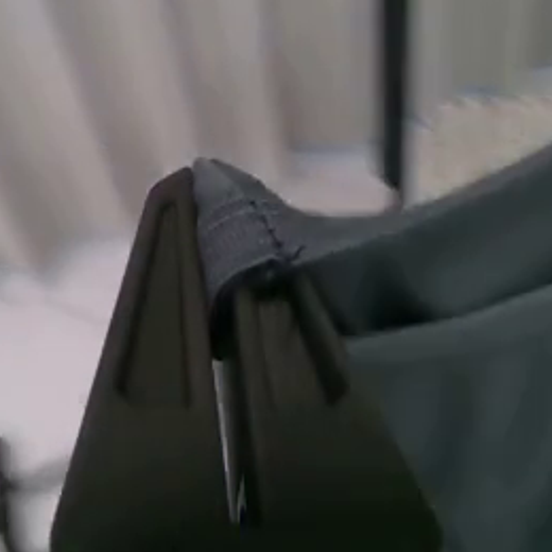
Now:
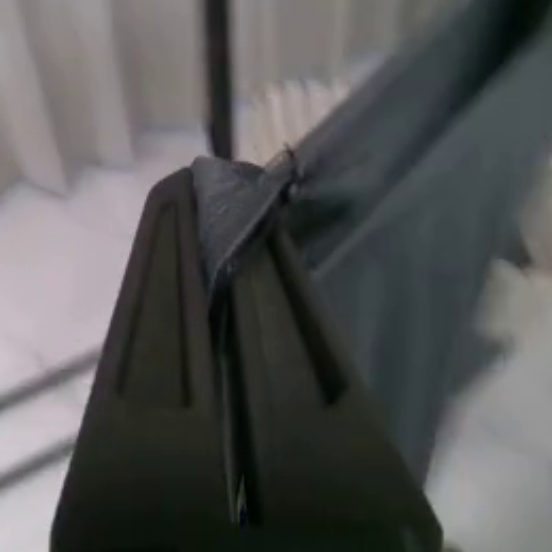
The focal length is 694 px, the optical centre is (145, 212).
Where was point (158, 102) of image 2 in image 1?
[311, 124]
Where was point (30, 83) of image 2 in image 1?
[179, 106]
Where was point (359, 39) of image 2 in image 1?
[541, 52]
